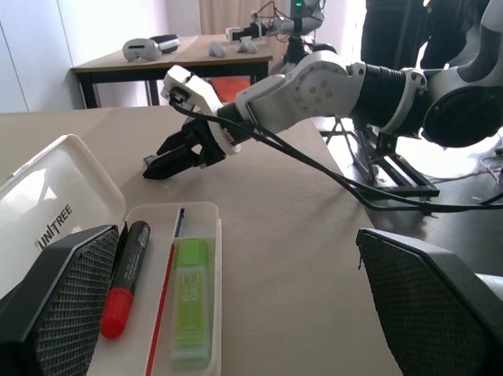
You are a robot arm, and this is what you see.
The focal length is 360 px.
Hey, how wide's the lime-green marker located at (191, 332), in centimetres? 2.4 cm.
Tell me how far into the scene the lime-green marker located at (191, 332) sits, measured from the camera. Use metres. 0.235 m.
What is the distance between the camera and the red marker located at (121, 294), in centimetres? 26.1 cm.
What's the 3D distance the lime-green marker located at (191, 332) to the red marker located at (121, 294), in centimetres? 6.2 cm.
